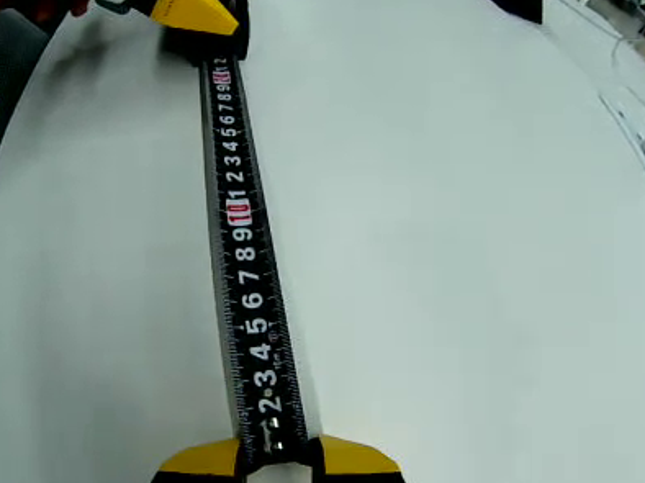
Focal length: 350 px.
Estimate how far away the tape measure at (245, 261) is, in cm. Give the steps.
Actual span ≈ 2.3 cm
Opposite edges: (213, 267), (273, 257)
Apparent span = sqrt((273 - 213)^2 + (267 - 257)^2) = 61 px
Distance = focal length * actual span / apparent span = 350 * 2.3 / 61 = 13.2 cm
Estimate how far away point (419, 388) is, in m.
0.131
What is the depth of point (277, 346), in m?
0.118
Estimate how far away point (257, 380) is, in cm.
11.3
